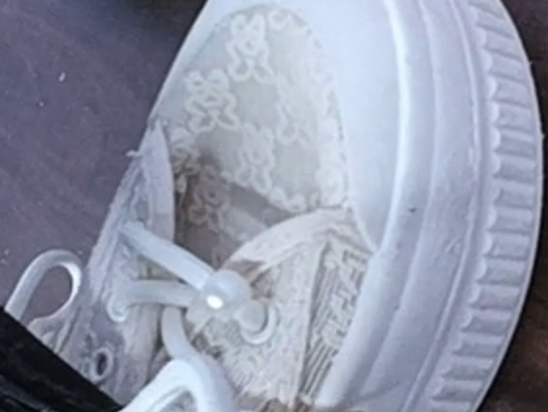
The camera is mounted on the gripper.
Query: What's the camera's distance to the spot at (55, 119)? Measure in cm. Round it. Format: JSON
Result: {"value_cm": 32}
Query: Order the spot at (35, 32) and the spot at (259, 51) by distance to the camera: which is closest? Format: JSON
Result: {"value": "spot at (259, 51)"}
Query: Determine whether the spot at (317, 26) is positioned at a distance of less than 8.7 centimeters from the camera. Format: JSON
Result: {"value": false}
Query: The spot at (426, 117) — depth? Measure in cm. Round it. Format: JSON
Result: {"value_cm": 11}
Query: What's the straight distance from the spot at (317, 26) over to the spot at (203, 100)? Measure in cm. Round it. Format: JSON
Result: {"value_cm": 4}
